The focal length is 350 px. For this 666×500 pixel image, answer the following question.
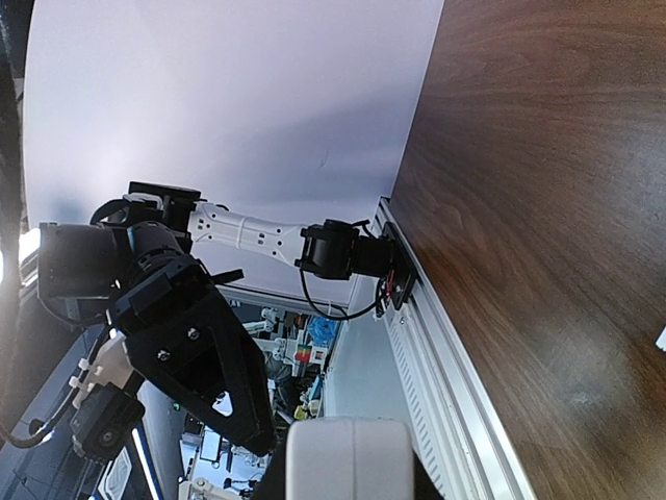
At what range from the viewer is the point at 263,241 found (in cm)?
52.4

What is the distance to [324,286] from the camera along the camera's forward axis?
0.846 meters

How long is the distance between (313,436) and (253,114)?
2.266 ft

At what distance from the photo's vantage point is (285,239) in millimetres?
522

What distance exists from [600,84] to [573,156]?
5.8cm

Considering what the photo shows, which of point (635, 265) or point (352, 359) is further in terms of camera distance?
point (352, 359)

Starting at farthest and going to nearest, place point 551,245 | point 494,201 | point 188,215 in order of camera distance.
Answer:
point 188,215 → point 494,201 → point 551,245

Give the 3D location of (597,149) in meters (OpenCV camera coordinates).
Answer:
(0.173, -0.065, 0.184)

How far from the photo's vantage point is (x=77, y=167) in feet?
2.241

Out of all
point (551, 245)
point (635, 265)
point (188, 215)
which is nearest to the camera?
point (635, 265)

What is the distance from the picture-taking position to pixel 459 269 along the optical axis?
36.1cm

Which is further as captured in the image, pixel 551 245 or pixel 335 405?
pixel 335 405

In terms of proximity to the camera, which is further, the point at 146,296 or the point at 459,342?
the point at 459,342

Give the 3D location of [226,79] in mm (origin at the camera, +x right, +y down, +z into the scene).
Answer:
(-224, -337, 629)

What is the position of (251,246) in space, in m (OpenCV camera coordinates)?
(-0.131, -0.002, 0.526)

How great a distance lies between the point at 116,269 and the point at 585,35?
0.392m

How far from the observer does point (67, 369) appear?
2925 mm

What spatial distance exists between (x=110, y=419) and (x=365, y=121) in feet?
2.125

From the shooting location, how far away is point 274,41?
599mm

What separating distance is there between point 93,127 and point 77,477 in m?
3.842

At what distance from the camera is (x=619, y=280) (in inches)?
6.16

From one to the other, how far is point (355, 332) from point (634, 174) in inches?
25.72

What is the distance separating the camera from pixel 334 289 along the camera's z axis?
0.848 meters
